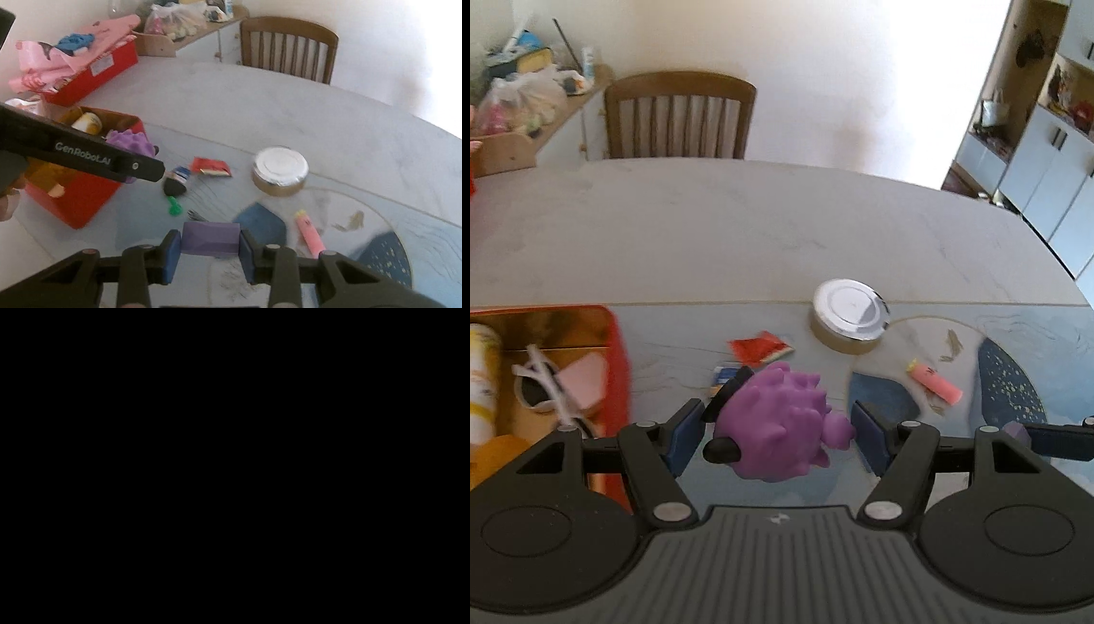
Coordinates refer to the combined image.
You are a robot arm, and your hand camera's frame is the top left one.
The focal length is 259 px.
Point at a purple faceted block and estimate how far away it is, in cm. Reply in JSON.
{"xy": [209, 238], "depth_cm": 14.5}
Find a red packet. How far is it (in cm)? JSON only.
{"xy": [211, 168], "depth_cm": 35.6}
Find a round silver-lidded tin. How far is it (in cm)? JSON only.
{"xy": [280, 169], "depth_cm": 33.3}
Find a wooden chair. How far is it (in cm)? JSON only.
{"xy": [288, 46], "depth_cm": 105.3}
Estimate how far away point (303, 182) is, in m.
0.333
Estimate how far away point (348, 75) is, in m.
1.038
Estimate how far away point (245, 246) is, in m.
0.118
